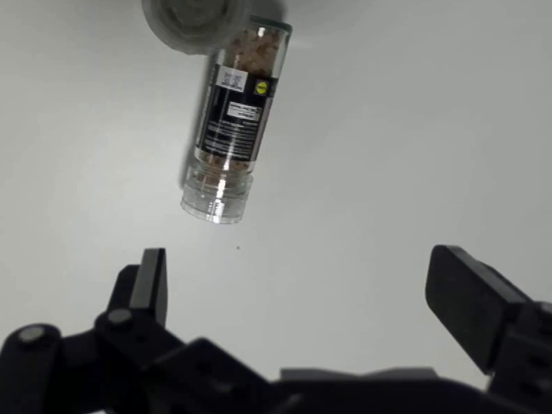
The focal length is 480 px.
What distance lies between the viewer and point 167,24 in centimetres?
19.1

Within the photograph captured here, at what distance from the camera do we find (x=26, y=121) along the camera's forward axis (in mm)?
303

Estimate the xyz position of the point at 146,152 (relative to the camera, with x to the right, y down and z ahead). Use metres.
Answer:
(-0.092, -0.039, 0.332)

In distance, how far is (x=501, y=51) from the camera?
1.224ft

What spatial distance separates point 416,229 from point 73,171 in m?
0.27

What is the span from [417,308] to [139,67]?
1.016 ft

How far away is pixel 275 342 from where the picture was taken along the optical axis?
16.54 inches

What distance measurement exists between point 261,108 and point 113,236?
0.15 m

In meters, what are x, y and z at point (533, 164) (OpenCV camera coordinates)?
(0.201, -0.033, 0.417)

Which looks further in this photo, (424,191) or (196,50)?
(424,191)

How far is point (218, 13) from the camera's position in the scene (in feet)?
0.65

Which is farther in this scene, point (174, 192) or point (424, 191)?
point (424, 191)

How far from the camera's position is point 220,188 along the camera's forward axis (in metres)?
0.31

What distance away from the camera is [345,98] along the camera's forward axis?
0.36 m

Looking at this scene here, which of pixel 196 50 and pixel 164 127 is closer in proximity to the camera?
pixel 196 50

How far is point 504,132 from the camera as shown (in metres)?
0.40

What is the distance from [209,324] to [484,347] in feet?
0.94
